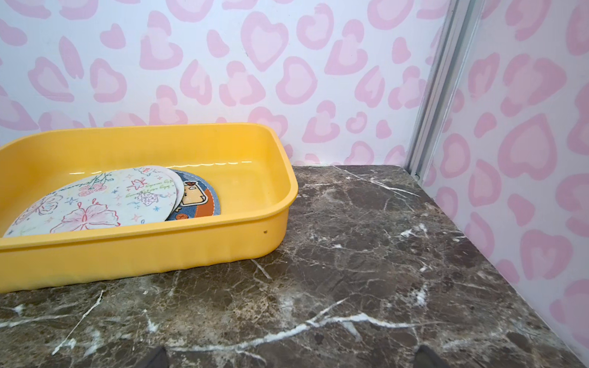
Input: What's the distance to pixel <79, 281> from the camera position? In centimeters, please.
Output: Maybe 22.3 centimeters.
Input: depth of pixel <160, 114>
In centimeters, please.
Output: 44.5 centimeters, roughly.
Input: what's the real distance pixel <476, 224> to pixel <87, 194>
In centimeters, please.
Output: ~55.1 centimeters
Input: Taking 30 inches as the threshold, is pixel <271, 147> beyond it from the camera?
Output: nope
